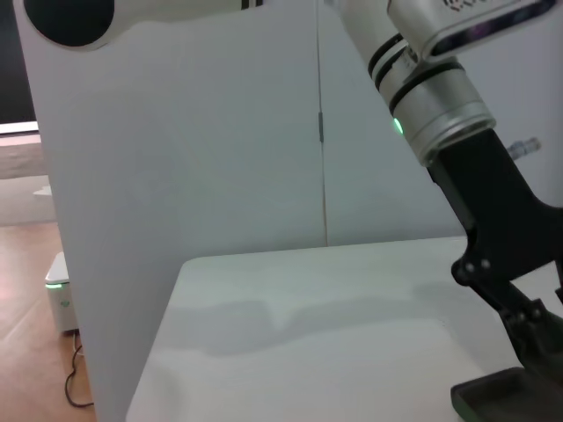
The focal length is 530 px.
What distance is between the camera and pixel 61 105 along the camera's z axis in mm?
735

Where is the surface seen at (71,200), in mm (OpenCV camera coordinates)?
(-313, -17, 778)

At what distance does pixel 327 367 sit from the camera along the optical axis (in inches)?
19.57

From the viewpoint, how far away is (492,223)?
365 mm

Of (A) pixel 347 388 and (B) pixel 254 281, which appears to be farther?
(B) pixel 254 281

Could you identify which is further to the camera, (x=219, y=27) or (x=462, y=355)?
(x=219, y=27)

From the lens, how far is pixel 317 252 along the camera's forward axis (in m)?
0.77

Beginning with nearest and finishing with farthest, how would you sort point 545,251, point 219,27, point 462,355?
1. point 545,251
2. point 462,355
3. point 219,27

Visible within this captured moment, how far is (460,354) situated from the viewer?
50.5 cm

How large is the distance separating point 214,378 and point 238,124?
38.0 cm

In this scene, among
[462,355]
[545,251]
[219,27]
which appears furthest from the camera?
[219,27]

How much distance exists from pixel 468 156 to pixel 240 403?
11.07 inches

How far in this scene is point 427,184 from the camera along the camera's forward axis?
80.2cm

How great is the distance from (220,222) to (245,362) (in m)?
0.32

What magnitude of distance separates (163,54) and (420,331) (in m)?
0.48

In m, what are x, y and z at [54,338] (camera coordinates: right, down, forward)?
(-0.903, 0.488, 2.090)

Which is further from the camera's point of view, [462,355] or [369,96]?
[369,96]

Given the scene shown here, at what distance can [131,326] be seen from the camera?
2.784 feet

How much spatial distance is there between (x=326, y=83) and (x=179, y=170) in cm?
24.6

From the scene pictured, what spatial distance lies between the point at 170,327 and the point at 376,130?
0.40 metres

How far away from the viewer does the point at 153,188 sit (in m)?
0.78

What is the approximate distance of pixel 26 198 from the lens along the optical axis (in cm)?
328.8

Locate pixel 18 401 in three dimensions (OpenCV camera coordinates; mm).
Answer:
(-862, 605, 1720)
